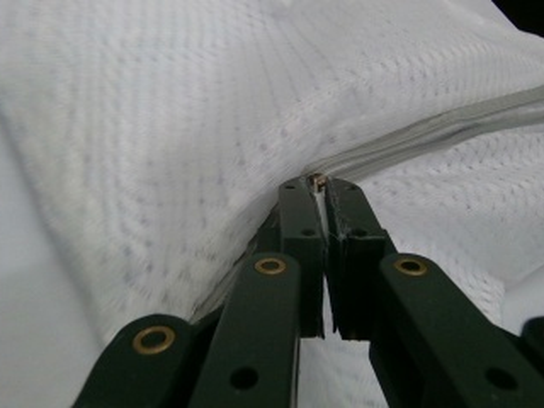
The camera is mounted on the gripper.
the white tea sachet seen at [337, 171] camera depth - White tea sachet not visible
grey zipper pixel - [464, 119]
